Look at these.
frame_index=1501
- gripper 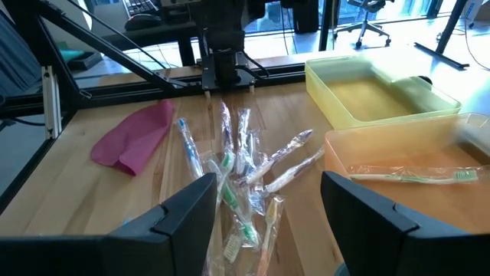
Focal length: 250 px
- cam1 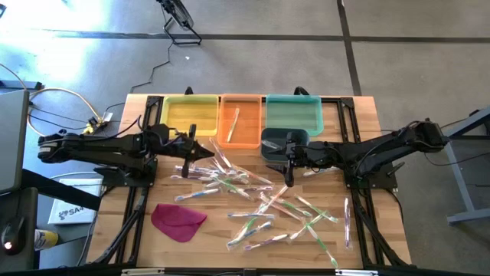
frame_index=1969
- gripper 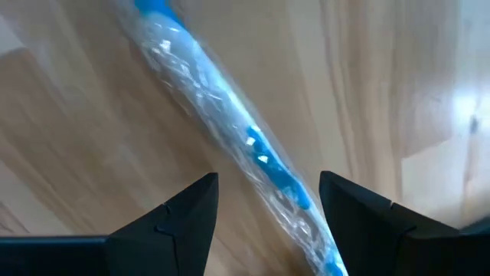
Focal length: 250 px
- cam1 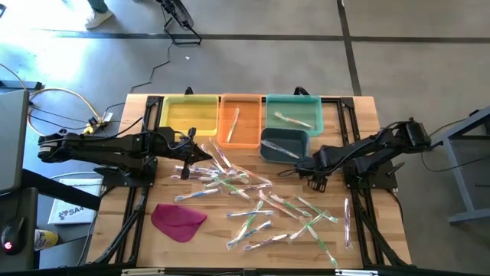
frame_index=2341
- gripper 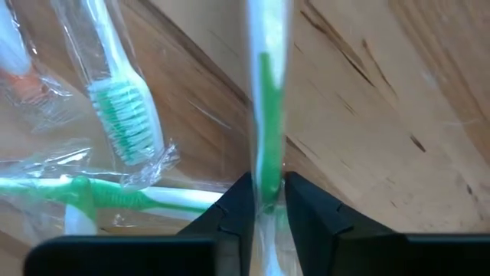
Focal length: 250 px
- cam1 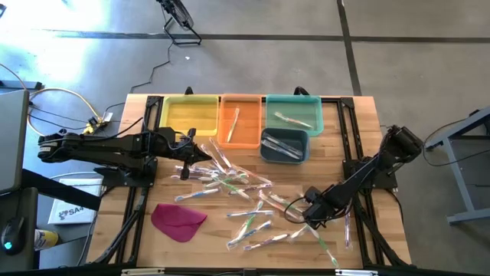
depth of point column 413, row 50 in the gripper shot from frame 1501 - 2.900 meters
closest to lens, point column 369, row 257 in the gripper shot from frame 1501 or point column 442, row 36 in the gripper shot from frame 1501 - point column 369, row 257 in the gripper shot from frame 1501
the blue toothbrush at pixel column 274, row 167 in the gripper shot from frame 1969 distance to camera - 0.116 meters
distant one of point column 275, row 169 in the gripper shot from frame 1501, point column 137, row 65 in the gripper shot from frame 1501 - point column 137, row 65 in the gripper shot from frame 1501
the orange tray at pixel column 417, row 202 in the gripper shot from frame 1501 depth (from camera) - 0.331 meters
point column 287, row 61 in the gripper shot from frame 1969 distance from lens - 0.100 meters
